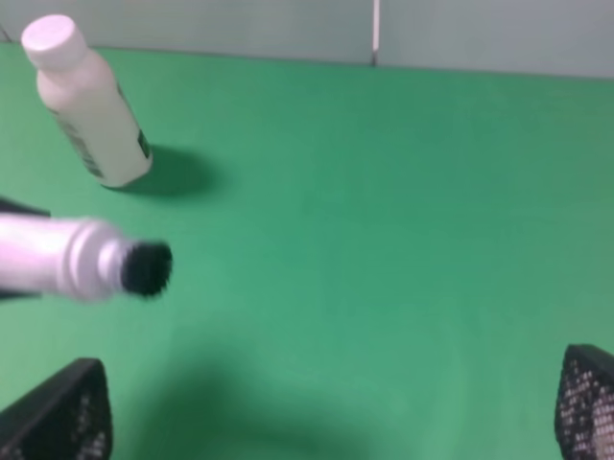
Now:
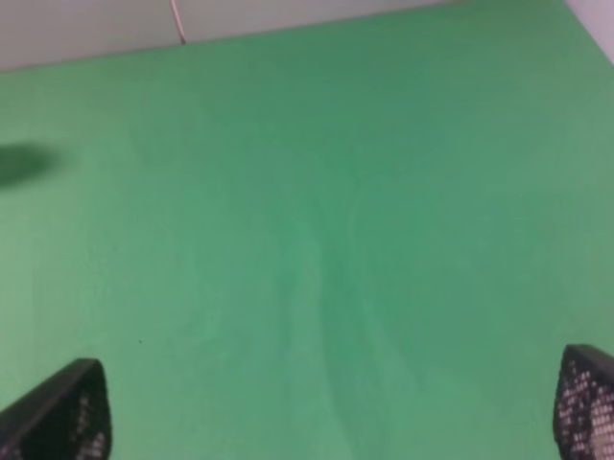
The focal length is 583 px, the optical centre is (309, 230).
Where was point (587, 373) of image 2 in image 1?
on the gripper
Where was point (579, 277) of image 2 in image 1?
out of view
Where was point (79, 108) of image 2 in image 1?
[251, 122]
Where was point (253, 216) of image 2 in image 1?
[406, 308]
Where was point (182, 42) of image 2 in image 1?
[372, 62]
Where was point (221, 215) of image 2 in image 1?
[371, 296]
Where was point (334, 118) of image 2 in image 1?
[521, 204]
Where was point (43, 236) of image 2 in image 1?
[194, 269]
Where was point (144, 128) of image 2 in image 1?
[312, 164]
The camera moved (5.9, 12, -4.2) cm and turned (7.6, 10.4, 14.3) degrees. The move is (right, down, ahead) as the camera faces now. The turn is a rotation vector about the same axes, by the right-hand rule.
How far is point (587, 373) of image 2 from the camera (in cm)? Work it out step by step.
Same point in image 1: it moves with the camera, so can't triangulate
Depth by eye ~ 10.0 cm
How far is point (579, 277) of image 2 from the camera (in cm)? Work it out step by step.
Same point in image 1: out of view, so can't triangulate
Depth by eye ~ 42.5 cm
